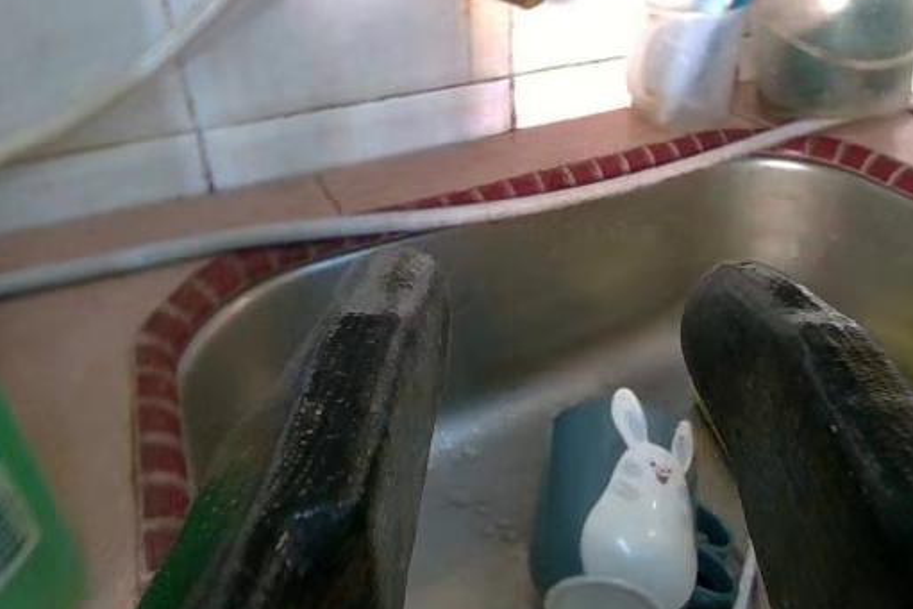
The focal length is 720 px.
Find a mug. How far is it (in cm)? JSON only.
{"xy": [626, 554], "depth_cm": 31.6}
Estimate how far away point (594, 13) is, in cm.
47.8
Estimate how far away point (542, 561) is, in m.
0.327
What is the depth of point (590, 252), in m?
0.438
